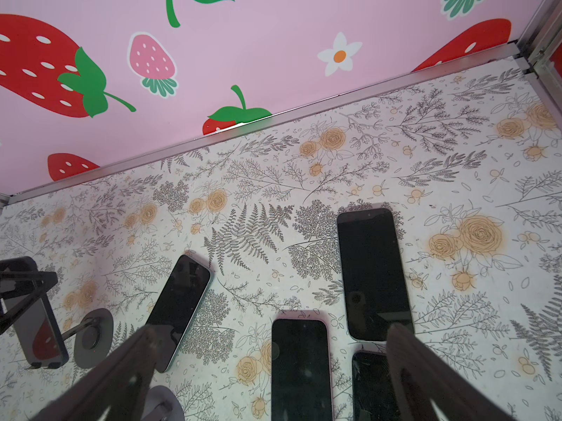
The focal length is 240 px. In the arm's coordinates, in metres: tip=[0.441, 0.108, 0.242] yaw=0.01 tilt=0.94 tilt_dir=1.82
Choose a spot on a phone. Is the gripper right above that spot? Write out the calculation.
Phone: pixel (299, 351)
Spot straight below the gripper: (328, 331)
Error right in the image ~ -0.036 m
Error up in the image ~ -0.022 m
Image right, in the arm's axes = (cos(yaw), sin(yaw)) = (cos(0.01), sin(0.01)) = (1.000, 0.010)
Image up, in the arm's axes = (-sin(yaw), cos(yaw)) = (-0.010, 1.000)
Move = error right * image right + error up * image up = -0.036 * (1.000, 0.010) + (-0.022) * (-0.010, 1.000) = (-0.036, -0.022) m
New position = tip + move = (0.441, 0.108) + (-0.036, -0.022) = (0.405, 0.086) m
Length of the move = sqrt((-0.036)**2 + (-0.022)**2) = 0.042 m
Lined up (within 0.02 m)? 0.042 >= 0.02, so no
